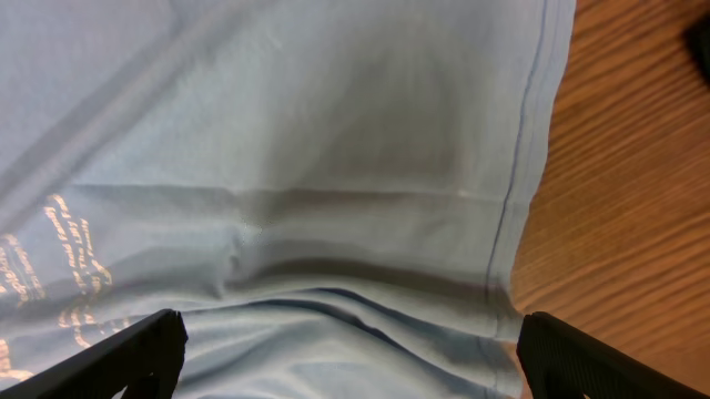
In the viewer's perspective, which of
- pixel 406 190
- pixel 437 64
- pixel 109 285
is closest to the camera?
pixel 437 64

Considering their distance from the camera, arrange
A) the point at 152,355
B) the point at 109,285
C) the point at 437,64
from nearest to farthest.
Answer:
1. the point at 152,355
2. the point at 437,64
3. the point at 109,285

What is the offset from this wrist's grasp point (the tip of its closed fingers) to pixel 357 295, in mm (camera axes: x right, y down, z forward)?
(4, 25, 128)

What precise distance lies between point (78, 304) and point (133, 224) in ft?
0.242

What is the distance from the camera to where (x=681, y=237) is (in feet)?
0.675

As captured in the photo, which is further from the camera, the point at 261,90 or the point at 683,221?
the point at 683,221

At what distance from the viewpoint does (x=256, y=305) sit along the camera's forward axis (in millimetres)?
225

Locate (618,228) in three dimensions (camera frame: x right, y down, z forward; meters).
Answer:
(0.153, 0.018, 0.204)

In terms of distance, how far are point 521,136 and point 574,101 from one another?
3.0 cm

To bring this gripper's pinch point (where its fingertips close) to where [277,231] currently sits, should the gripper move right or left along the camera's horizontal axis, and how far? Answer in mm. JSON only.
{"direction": "left", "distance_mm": 42}

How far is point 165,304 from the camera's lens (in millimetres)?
226

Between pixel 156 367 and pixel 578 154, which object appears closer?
pixel 156 367

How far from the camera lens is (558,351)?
7.8cm

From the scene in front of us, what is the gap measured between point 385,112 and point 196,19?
10.0 centimetres

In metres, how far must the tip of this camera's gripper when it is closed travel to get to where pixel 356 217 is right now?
0.111

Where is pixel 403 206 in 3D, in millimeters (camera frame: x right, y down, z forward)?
(29, 5, 201)

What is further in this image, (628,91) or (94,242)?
(94,242)

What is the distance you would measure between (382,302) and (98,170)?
179 mm

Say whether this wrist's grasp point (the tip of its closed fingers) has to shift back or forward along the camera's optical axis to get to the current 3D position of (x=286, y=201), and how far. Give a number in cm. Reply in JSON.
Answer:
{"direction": "forward", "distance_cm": 10.6}

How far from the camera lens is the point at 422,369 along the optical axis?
0.243m

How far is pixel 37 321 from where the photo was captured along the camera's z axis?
232mm

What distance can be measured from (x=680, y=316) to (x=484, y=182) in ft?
0.531

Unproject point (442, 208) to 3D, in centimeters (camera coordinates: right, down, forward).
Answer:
(5.0, 0.6, 20.1)

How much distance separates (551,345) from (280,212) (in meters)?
0.151

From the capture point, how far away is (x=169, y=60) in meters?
0.174

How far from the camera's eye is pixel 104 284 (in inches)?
8.71

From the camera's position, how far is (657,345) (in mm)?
233
